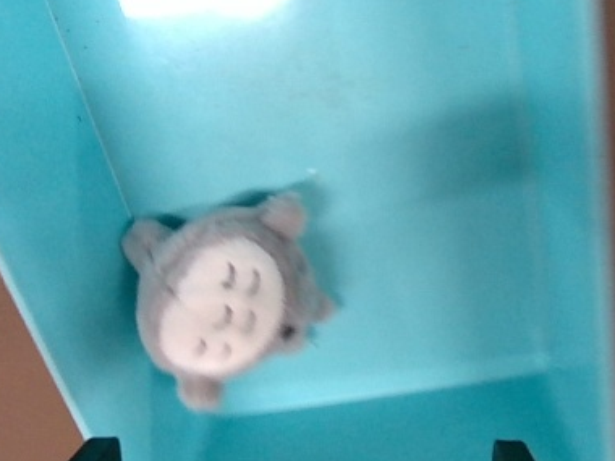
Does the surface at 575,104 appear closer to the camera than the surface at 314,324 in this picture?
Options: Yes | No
Yes

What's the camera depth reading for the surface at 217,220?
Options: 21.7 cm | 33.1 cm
33.1 cm

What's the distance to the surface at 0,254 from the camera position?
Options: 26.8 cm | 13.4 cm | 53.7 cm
26.8 cm

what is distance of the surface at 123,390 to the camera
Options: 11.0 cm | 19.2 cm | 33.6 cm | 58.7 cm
33.6 cm

